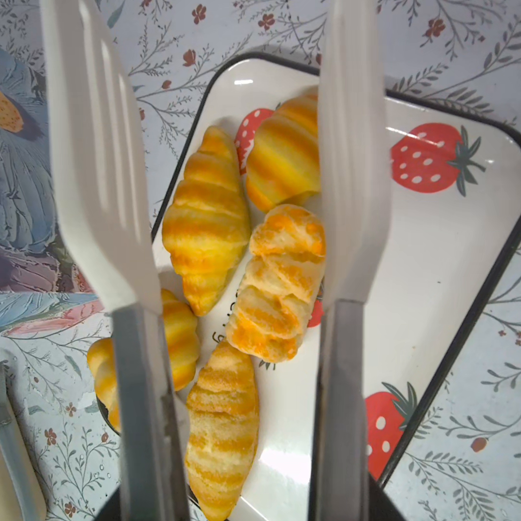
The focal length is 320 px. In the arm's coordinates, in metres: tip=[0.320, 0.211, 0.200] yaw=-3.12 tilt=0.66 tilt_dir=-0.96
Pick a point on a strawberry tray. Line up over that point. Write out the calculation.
Strawberry tray: pixel (442, 239)
Where the gripper would land: (246, 465)
Offset right in the image ≈ 0.077 m
Offset up in the image ≈ 0.086 m
Image right, in the arm's axes = (cos(yaw), sin(yaw)) = (cos(-3.12), sin(-3.12)) = (-1.000, -0.022)
Image up, in the arm's axes = (-sin(yaw), cos(yaw)) = (0.022, -1.000)
Move = offset right × image right + offset up × image up = 0.077 × (-1.000, -0.022) + 0.086 × (0.022, -1.000) = (-0.075, -0.088) m
Target = tip + move = (0.320, 0.211) + (-0.075, -0.088) = (0.245, 0.123) m
Length of the move = √((-0.075)² + (-0.088)²) = 0.116 m
Lined up to begin with (within 0.02 m)? 0.116 ≥ 0.02, so no
